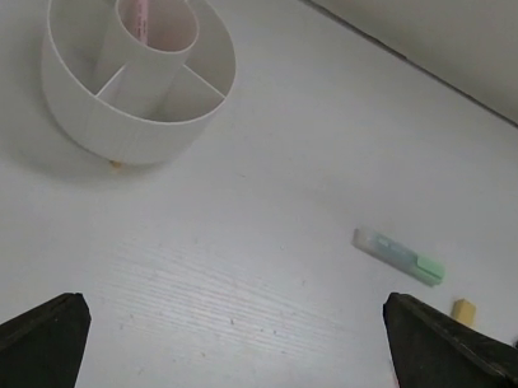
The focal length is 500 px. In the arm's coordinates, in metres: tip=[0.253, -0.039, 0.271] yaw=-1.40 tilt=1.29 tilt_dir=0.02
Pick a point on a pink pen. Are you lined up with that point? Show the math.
Pink pen: pixel (140, 6)
Where the gripper would land if it went straight down: (92, 384)
Error right in the picture ≈ -0.011 m (measured in the arm's xy plane; from this camera angle, the point appears right of the landing spot)
Error up in the picture ≈ 0.261 m
Picture right, in the arm's axes = (cos(yaw), sin(yaw)) = (cos(-1.40), sin(-1.40)) = (0.170, -0.985)
Picture up, in the arm's axes = (-sin(yaw), cos(yaw)) = (0.985, 0.170)
Move = error right × picture right + error up × picture up = -0.011 × (0.170, -0.985) + 0.261 × (0.985, 0.170) = (0.255, 0.055) m
New position = tip + move = (0.253, -0.039) + (0.255, 0.055) = (0.508, 0.016) m
Distance to move = √(0.255² + 0.055²) = 0.261 m
Lined up (within 0.02 m)? 0.261 ≥ 0.02, so no
